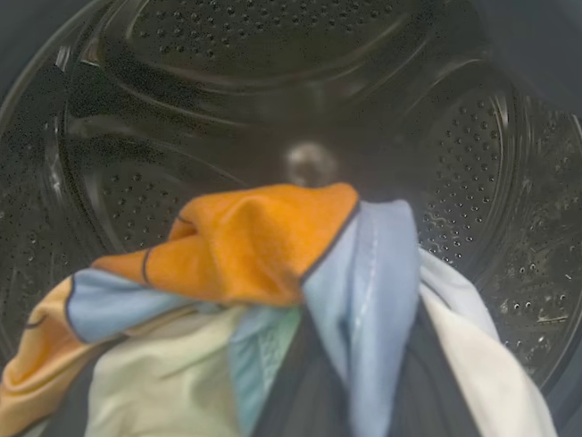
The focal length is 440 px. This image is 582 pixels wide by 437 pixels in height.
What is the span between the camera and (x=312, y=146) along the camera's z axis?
462 mm

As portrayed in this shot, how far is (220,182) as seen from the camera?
48.6cm

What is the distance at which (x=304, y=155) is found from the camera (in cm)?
46.4

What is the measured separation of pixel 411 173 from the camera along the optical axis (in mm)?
464

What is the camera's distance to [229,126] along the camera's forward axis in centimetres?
46.7

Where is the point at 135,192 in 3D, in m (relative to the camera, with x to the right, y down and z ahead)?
(-0.157, -0.027, 0.489)

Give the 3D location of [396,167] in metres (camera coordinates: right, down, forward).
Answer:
(0.116, -0.055, 0.466)

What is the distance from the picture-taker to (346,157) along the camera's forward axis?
0.47 meters

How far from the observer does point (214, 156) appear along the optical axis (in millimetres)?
480

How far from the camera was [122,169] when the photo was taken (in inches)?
19.00

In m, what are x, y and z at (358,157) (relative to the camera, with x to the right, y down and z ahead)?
(0.073, -0.065, 0.464)

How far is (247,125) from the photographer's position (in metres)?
0.46
